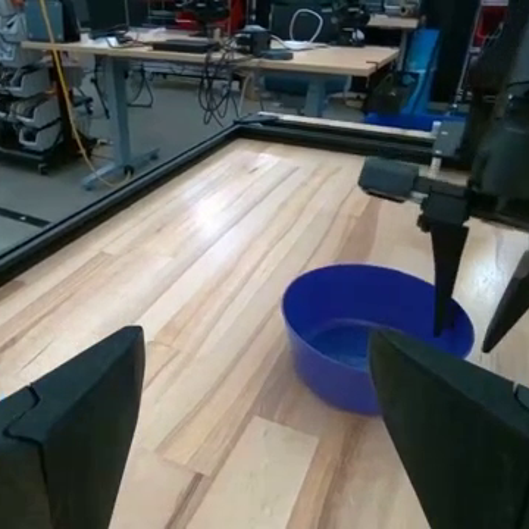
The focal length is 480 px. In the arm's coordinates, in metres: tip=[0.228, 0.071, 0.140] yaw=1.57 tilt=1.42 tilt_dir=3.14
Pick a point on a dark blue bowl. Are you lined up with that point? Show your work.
Dark blue bowl: at (348, 299)
Spot straight below the gripper: below the image
Error right in the image ≈ 0.092 m
Error up in the image ≈ 0.219 m
Image right, in the arm's axes = (cos(yaw), sin(yaw)) = (cos(1.57), sin(1.57)) = (0.001, 1.000)
Image up, in the arm's axes = (-sin(yaw), cos(yaw)) = (-1.000, 0.001)
Move = error right · image right + error up · image up = 0.092 · (0.001, 1.000) + 0.219 · (-1.000, 0.001) = (-0.219, 0.092) m
New position = tip + move = (0.228, 0.071) + (-0.219, 0.092) = (0.009, 0.163) m
Length of the move = √((-0.219)² + 0.092²) = 0.238 m
Lined up (within 0.02 m)? 0.238 ≥ 0.02, so no
